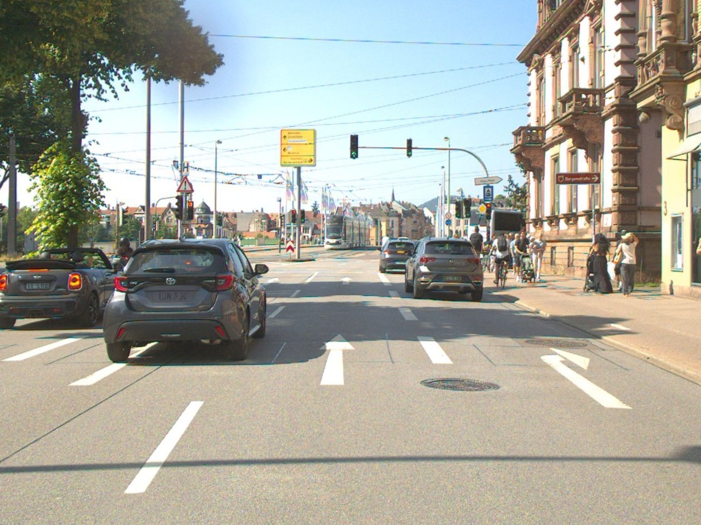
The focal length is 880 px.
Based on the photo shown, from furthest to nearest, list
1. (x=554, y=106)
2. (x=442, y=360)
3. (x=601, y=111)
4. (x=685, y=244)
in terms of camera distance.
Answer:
(x=554, y=106), (x=601, y=111), (x=685, y=244), (x=442, y=360)

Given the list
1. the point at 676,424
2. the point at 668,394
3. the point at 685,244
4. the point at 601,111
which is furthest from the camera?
the point at 601,111

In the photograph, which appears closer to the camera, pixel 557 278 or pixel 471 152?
pixel 557 278

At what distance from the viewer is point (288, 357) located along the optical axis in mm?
11052

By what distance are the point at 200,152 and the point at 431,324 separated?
27097 millimetres

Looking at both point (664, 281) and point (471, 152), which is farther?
point (471, 152)

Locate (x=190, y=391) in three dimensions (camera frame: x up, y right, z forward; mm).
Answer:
(-1196, -1551, 8635)

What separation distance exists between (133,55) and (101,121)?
321 centimetres

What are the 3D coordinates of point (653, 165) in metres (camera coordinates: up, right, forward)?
(3.02, 9.86, 28.69)

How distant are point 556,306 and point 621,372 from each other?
9.50 metres

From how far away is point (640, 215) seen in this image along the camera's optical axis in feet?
94.3

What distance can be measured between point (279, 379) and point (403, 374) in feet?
4.64

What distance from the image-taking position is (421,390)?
8.76 metres

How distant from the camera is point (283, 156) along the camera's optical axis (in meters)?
57.0

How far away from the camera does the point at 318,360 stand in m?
10.9

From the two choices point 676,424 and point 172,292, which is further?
point 172,292

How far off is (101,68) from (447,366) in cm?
1855

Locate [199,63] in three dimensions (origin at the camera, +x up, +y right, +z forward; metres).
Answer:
(5.74, -4.58, 26.60)

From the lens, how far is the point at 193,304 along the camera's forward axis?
1016 cm

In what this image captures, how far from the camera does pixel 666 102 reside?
22.7 meters

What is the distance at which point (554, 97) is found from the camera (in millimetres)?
38320

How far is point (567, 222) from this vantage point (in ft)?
116

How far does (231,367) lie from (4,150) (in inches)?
2052
